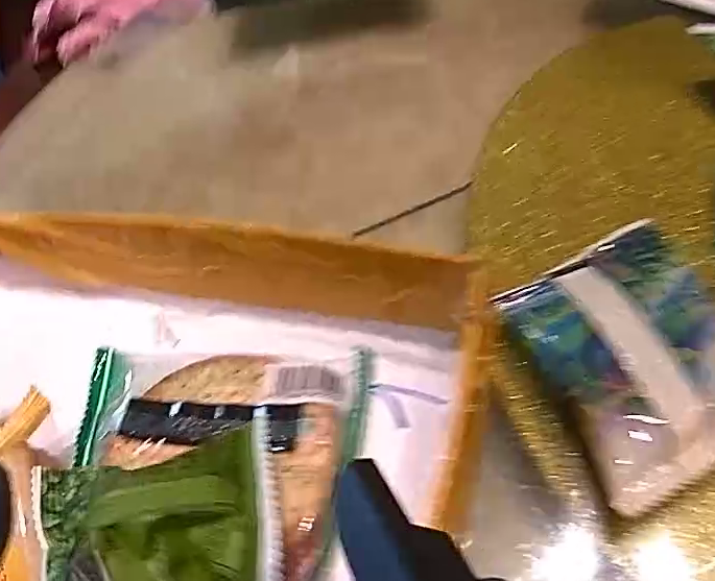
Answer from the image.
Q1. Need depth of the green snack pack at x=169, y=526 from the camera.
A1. 13.4 centimetres

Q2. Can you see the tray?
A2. yes

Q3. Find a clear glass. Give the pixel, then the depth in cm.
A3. no clear glass in this image

